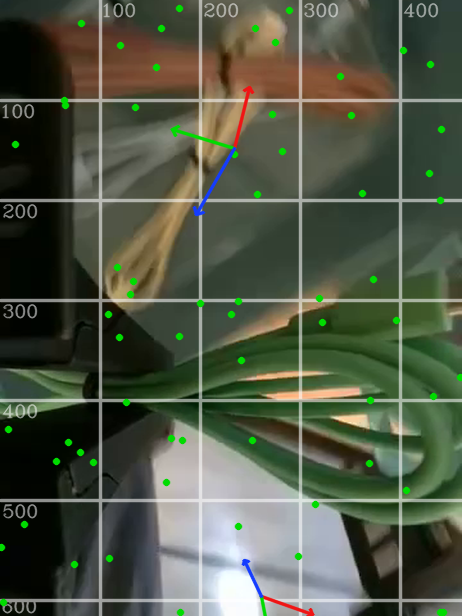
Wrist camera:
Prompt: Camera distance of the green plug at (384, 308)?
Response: 7.3 cm

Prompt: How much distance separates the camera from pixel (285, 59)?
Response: 22.0 cm

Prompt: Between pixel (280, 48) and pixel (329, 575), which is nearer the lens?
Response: pixel (280, 48)

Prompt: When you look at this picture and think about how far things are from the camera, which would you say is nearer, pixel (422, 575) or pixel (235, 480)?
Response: pixel (422, 575)

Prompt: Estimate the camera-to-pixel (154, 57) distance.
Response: 21.1 cm

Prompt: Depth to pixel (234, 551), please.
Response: 198.4 cm

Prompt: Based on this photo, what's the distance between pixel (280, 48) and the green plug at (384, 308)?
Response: 19.4 cm

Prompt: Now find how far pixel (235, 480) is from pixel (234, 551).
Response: 58.2 cm

